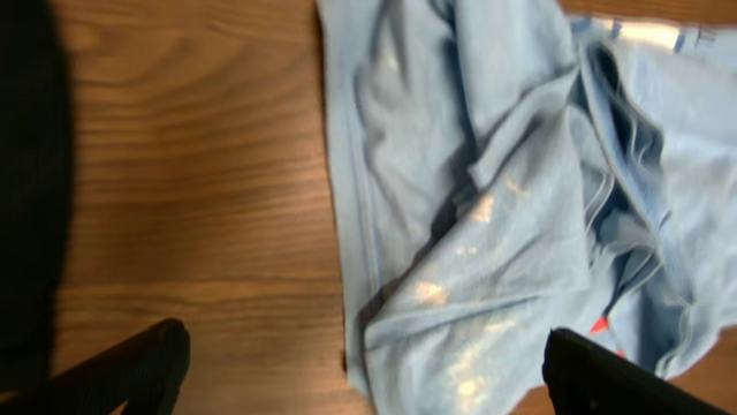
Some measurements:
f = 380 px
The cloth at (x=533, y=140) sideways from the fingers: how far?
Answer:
right 8.9 cm
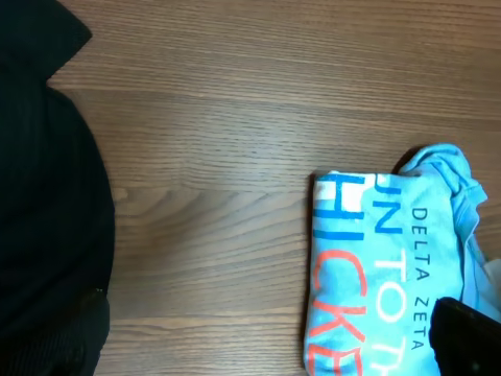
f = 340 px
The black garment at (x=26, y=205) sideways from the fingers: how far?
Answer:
left 20.6 cm
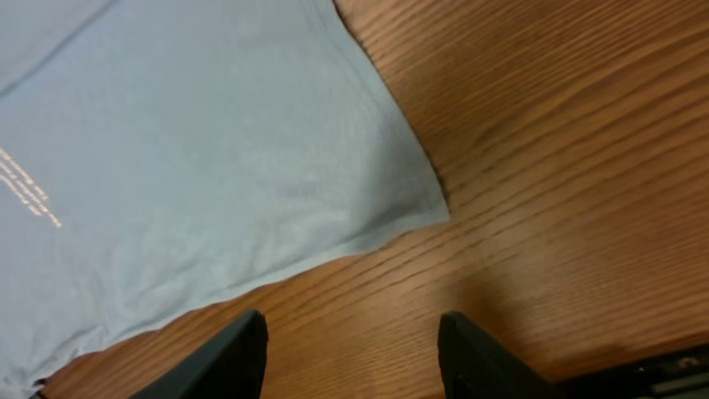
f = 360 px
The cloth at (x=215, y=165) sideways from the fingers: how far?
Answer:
left 8.9 cm
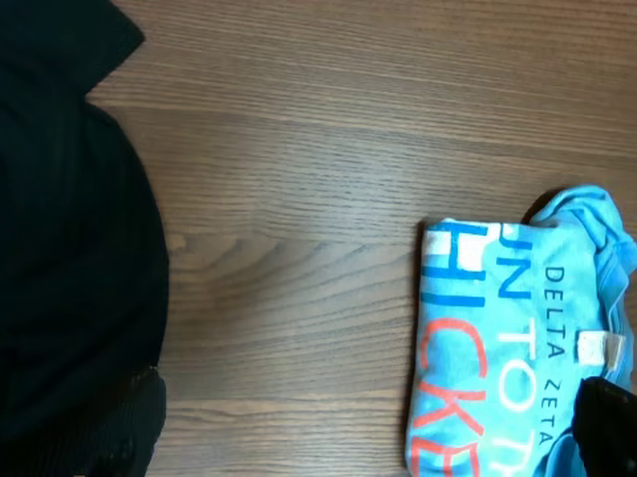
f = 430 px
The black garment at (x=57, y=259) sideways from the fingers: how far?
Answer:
left 20.7 cm
